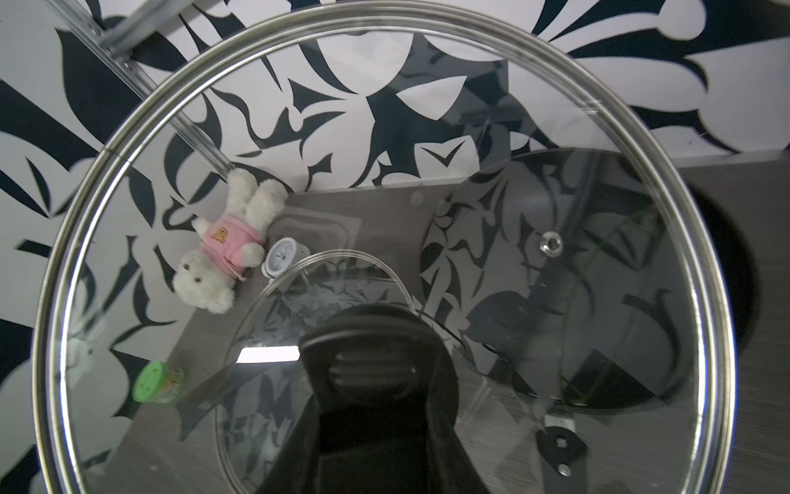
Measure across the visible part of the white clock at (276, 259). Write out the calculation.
Physical size ≈ 9.8 cm
Edges: (261, 270), (299, 243)
Apparent size = √((299 - 261)² + (270 - 243)²) = 47 px
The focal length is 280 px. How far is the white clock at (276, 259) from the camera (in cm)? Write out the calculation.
Depth = focal length · physical size / apparent size = 280 · 9.8 / 47 = 58.4 cm
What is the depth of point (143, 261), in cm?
62.8
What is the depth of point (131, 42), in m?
0.509
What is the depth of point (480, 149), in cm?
49.9
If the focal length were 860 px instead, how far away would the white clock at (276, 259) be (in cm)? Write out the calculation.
Depth = focal length · physical size / apparent size = 860 · 9.8 / 47 = 179.3 cm
